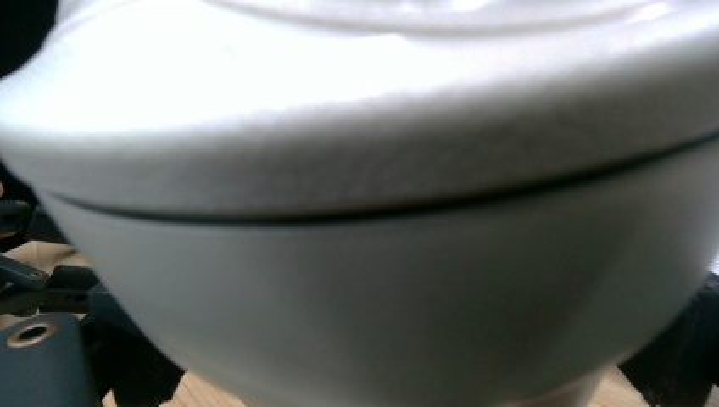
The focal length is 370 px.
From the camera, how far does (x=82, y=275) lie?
0.19 m

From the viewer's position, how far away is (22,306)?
0.16 metres

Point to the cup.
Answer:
(365, 255)

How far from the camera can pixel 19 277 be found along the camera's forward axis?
165 mm

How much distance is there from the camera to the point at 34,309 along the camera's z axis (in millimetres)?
170
